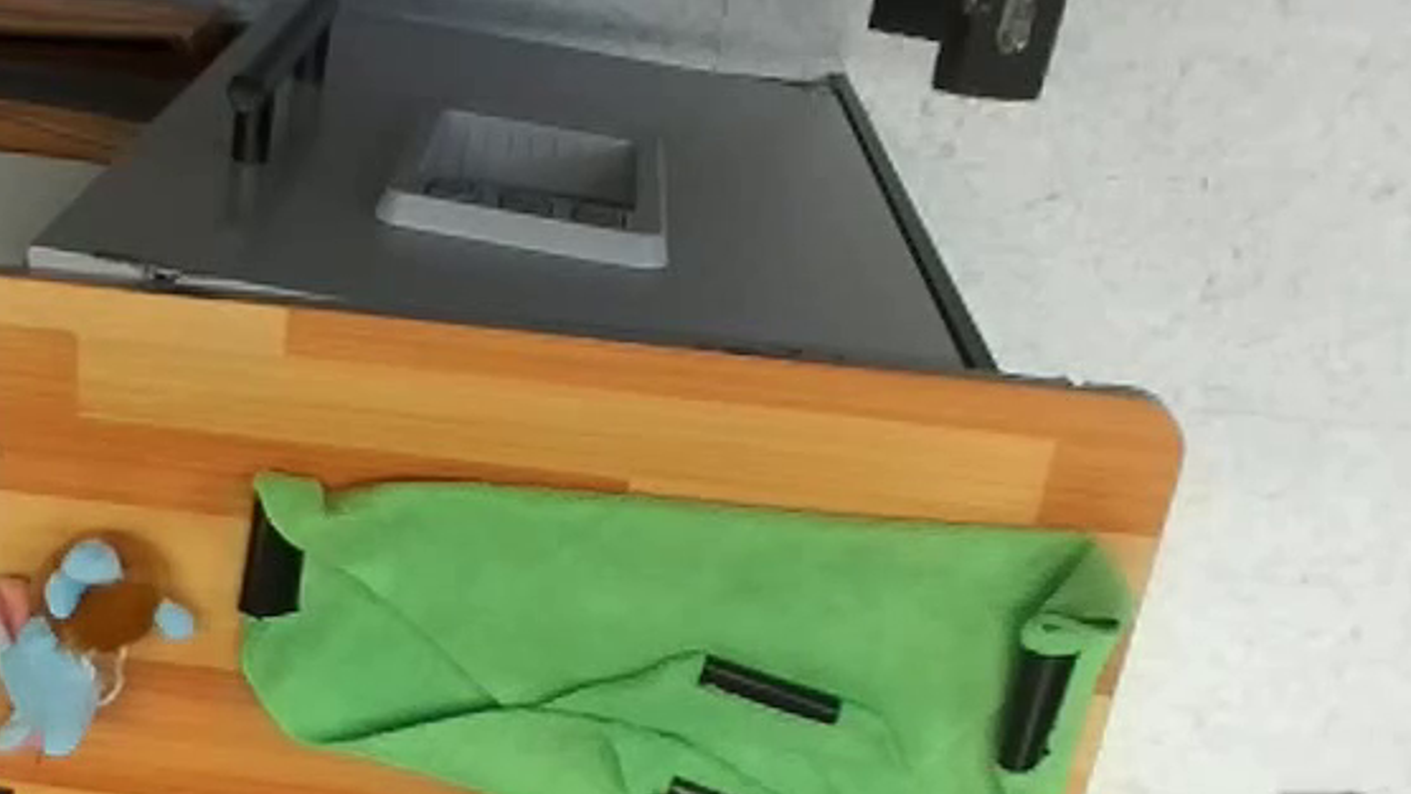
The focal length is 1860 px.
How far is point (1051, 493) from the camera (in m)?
0.61
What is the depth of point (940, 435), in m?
0.61
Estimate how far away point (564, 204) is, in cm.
73.0
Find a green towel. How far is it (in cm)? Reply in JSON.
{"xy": [508, 648], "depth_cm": 65.2}
